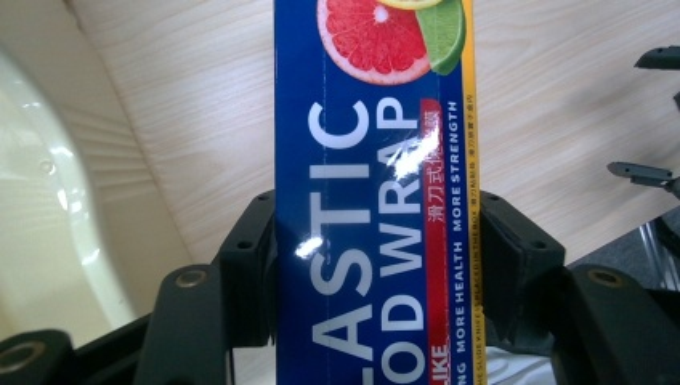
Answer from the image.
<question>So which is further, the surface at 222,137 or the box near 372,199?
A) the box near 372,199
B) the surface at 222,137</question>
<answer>B)</answer>
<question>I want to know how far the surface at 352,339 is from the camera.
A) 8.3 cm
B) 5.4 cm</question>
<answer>A)</answer>
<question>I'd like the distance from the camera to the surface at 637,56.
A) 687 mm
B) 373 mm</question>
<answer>B)</answer>
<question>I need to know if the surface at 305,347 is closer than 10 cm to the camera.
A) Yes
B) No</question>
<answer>A)</answer>
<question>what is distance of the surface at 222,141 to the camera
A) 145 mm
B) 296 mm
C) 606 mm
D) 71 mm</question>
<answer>B)</answer>
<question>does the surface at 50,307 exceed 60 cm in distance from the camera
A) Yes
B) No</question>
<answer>B)</answer>
